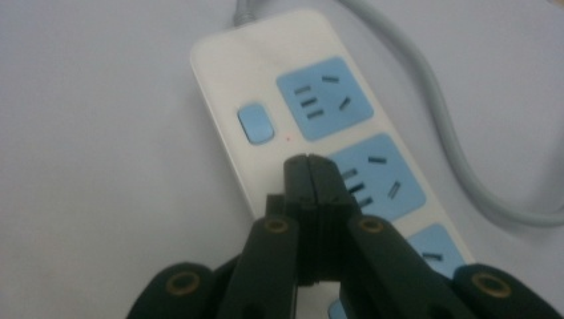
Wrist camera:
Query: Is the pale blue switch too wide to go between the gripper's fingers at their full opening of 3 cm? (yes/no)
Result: no
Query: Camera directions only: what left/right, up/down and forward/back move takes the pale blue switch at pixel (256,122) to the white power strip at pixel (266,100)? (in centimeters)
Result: right: 0.4 cm, then up: 1.0 cm, then forward: 0.4 cm
